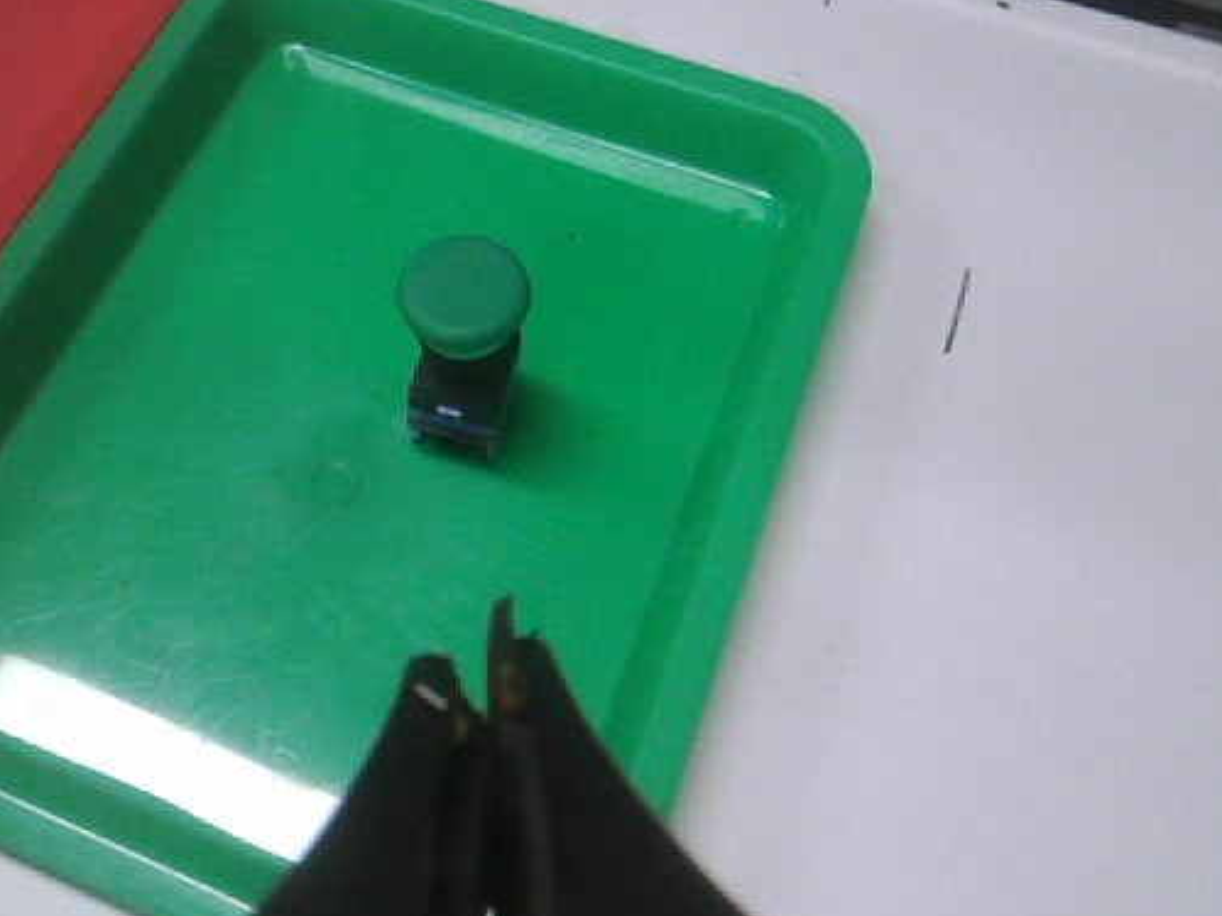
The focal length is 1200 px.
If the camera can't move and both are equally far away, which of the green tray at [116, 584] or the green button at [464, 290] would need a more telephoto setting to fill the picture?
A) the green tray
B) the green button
B)
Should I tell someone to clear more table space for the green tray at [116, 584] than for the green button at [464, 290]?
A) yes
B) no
A)
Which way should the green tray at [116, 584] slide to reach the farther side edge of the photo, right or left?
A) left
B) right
B)
